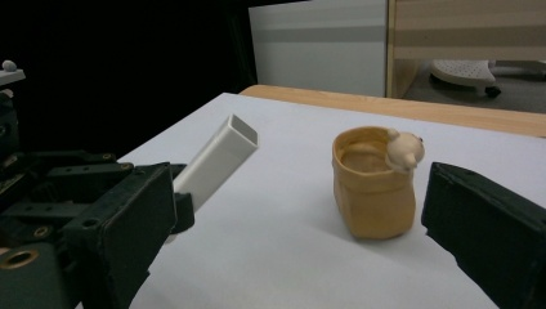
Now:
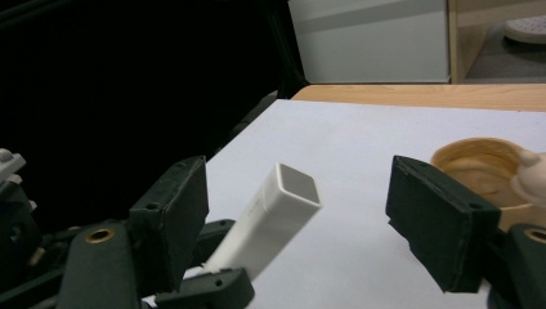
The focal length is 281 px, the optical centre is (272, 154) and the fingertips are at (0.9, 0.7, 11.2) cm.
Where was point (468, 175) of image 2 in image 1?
[364, 158]
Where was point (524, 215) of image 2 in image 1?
[388, 180]
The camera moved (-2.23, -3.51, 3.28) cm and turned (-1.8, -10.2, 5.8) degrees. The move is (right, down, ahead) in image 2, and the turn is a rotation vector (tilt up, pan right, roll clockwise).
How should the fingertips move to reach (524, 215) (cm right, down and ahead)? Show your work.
In image 1: (388, 180)
Lens distortion: small
Without the rotation = (388, 180) rotated by (1.8, 10.2, -5.8) degrees = (453, 158)
Parallax in x = 453 - 524 = -71 px
Pixels from centre = 453 - 272 = 181 px
Depth = (focal length · move right - pixels from centre · move ahead) / parallax = (281 · (-2.23) - 181 · 3.28) / (-71) = (-626.63 - 593.68) / (-71) = -1220.31 / (-71) = 17.2 cm
Right of the camera ≈ 15.6 cm
Down from the camera ≈ 3.8 cm
Offset = (right, down, depth) - fingertips = (15.6, 3.8, 17.2) - (0.9, 0.7, 11.2) = (14.7, 3.1, 6.0) cm
Between the fingers? no
